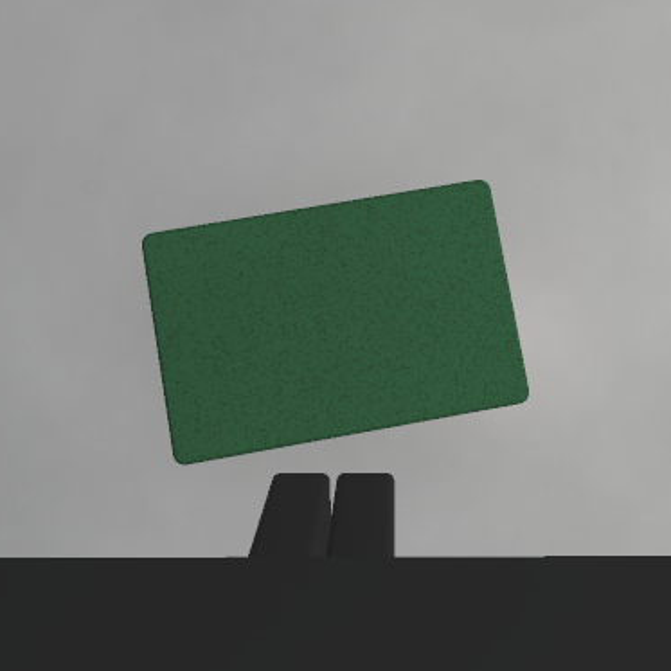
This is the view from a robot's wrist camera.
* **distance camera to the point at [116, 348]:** 28 cm
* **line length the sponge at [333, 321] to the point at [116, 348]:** 8 cm
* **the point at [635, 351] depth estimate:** 28 cm
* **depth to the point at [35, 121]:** 28 cm
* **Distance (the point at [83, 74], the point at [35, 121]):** 2 cm
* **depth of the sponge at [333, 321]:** 25 cm
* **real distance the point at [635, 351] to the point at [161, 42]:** 19 cm
